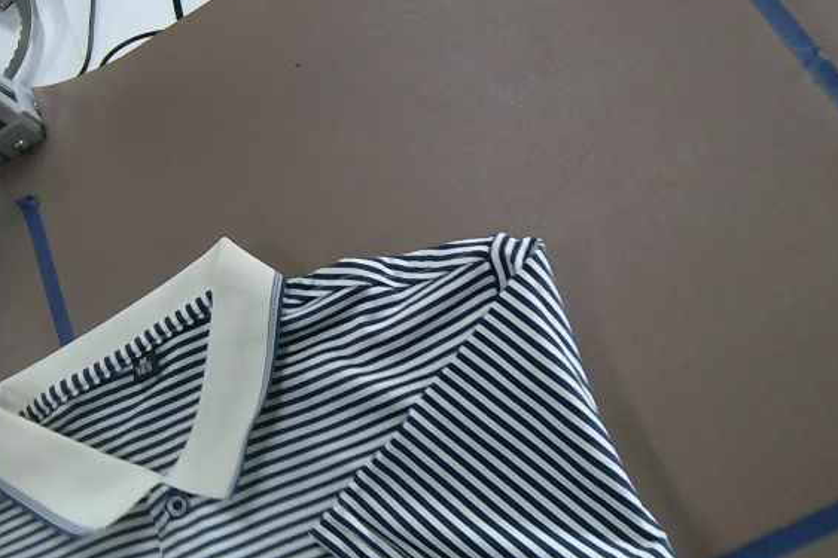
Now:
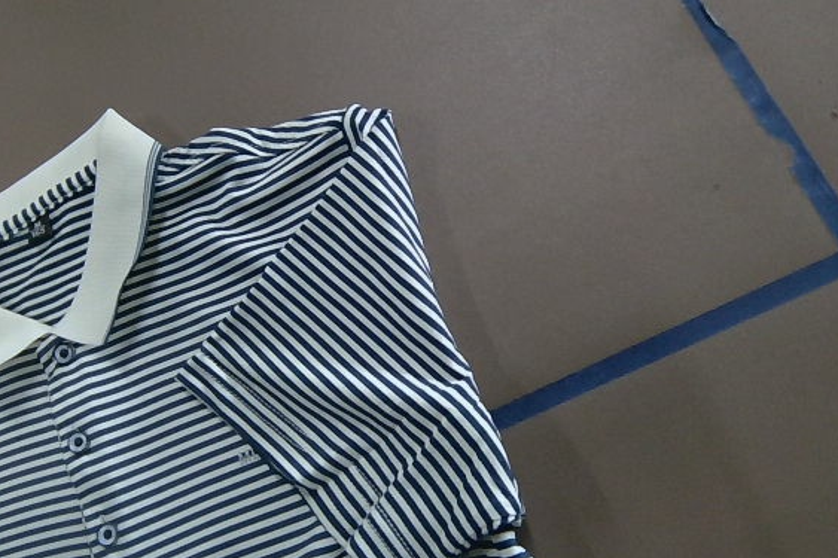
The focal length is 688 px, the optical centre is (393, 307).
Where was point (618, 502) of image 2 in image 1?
out of view
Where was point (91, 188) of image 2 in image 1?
[203, 320]
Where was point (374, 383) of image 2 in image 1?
[550, 544]
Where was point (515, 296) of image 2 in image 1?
[700, 442]
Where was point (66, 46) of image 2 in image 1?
[168, 170]
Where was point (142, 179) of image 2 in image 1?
[265, 313]
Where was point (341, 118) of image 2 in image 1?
[488, 248]
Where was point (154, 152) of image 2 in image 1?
[277, 284]
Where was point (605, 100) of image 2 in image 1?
[778, 228]
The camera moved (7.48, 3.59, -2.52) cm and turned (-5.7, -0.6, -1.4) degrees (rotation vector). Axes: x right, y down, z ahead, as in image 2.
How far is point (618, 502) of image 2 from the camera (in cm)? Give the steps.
Match in image 1: out of view, so can't triangulate
Depth ≈ 29.0 cm
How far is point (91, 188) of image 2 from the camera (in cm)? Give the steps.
Match in image 1: (203, 320)
Lens distortion: small
Without the rotation = (203, 320) rotated by (5.7, 0.6, 1.4) degrees = (211, 247)
Disparity in x = 211 - 91 = 120 px
Pixels from centre = 211 - 393 = -182 px
Depth = (focal length · move right - pixels from centre · move ahead) / disparity = (688 · 7.48 - (-182) · (-2.52)) / 120 = (5146.24 - 458.64) / 120 = 4687.6 / 120 = 39.1 cm
